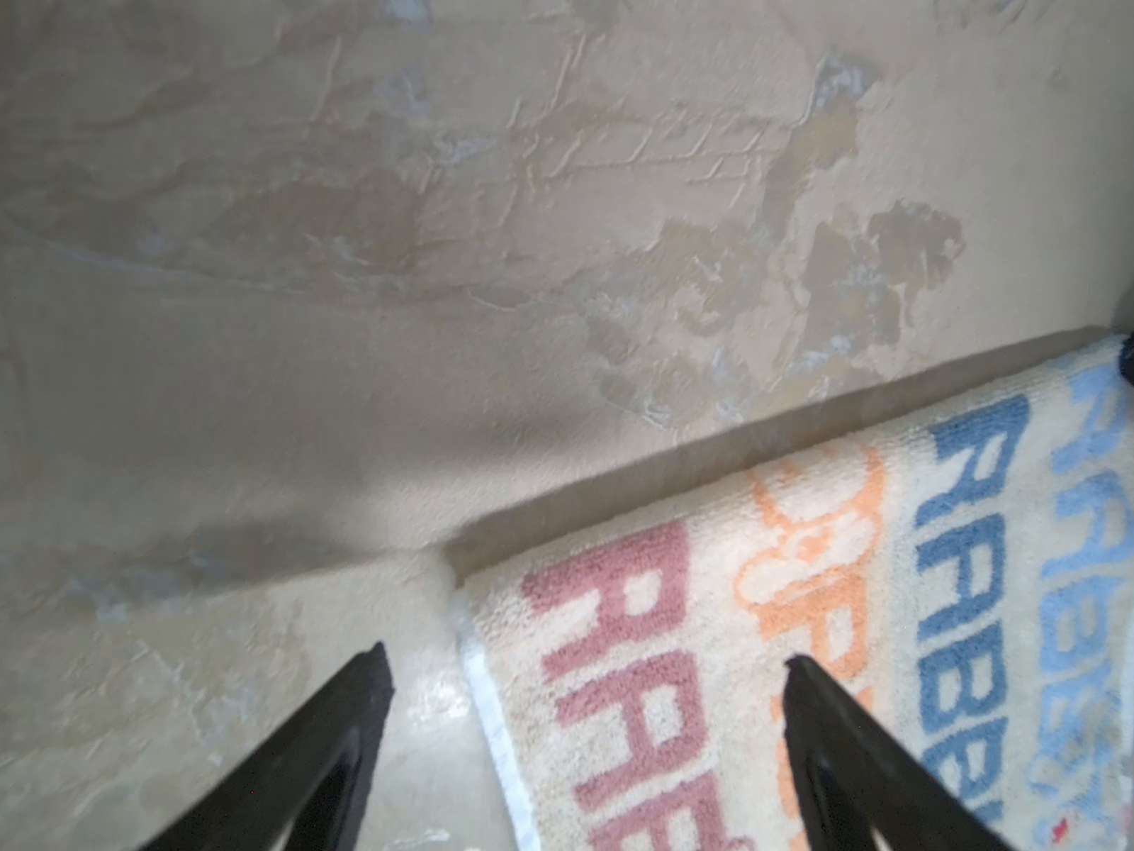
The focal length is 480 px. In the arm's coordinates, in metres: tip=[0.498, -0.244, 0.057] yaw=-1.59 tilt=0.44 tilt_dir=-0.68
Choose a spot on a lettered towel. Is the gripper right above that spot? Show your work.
Lettered towel: at (939, 554)
Where the gripper would land: (544, 594)
Offset right in the picture ≈ 0.143 m
Offset up in the picture ≈ -0.006 m (as if seen from straight overhead; perspective puts the point's pixel above the landing spot)
Picture right, in the arm's axes = (cos(yaw), sin(yaw)) = (cos(-1.59), sin(-1.59)) = (-0.019, -1.000)
Picture up, in the arm's axes = (-sin(yaw), cos(yaw)) = (1.000, -0.019)
Move = offset right * picture right + offset up * picture up = 0.143 * (-0.019, -1.000) + (-0.006) * (1.000, -0.019) = (-0.009, -0.143) m
New position = tip + move = (0.498, -0.244) + (-0.009, -0.143) = (0.489, -0.387) m
Distance to move = sqrt((-0.009)^2 + (-0.143)^2) = 0.143 m
Lined up (within 0.02 m)? 0.143 >= 0.02, so no
